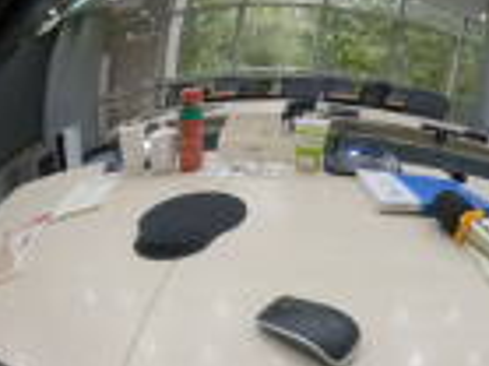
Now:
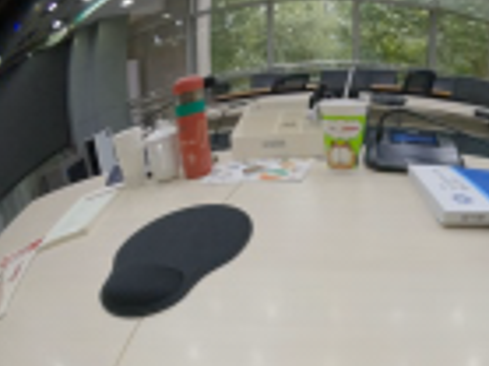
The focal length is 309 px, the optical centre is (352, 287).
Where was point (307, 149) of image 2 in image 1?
[279, 154]
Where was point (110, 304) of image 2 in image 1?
[145, 251]
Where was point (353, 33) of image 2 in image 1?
[317, 40]
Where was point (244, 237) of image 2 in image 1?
[242, 213]
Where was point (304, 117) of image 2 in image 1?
[277, 128]
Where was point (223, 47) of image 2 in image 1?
[189, 47]
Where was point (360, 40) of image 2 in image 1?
[322, 47]
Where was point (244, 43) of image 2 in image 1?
[209, 44]
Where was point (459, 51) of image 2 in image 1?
[418, 61]
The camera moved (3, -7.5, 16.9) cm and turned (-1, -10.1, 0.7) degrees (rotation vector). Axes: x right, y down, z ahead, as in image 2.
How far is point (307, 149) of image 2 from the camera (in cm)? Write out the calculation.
Same point in image 1: (279, 154)
Lens distortion: too large to triangulate
Depth by eye: about 61.7 cm
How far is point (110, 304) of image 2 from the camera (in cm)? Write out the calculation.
Same point in image 1: (145, 251)
Lens distortion: too large to triangulate
Depth by eye: about 26.6 cm
